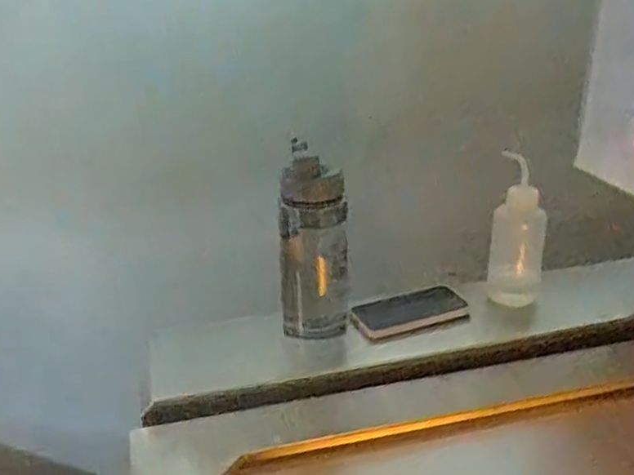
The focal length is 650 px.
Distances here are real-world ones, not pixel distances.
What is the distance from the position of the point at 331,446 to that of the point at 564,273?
1.910ft

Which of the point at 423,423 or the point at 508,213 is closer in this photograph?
the point at 423,423

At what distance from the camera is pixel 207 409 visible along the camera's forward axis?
2.580ft

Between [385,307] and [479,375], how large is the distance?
0.168 metres

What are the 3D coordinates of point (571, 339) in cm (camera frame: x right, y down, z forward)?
(34.7, 14.0, 89.4)

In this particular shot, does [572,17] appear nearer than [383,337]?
No

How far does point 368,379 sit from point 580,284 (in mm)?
498

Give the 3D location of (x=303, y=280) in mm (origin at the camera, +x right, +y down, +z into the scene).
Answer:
(-20, 63, 959)

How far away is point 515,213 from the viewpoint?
3.057ft

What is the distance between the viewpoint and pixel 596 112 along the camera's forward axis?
2.910 ft

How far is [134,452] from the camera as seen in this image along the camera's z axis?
0.695 meters

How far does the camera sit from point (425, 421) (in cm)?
77.2

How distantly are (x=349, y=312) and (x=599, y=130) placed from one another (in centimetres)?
42.6

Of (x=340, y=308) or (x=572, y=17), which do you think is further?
(x=572, y=17)

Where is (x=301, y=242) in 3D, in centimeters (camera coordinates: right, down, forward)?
(-2.1, 0.7, 90.3)

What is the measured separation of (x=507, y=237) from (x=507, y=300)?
9.8cm

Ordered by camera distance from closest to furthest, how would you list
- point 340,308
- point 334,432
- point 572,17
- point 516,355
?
point 334,432
point 516,355
point 340,308
point 572,17

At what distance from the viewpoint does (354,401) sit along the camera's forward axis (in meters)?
0.814

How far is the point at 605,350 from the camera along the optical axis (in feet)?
2.919

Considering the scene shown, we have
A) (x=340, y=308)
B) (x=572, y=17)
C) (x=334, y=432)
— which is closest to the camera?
(x=334, y=432)

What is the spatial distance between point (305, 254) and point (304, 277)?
1.93 inches

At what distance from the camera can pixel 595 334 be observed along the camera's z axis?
0.904m

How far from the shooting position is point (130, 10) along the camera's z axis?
398mm
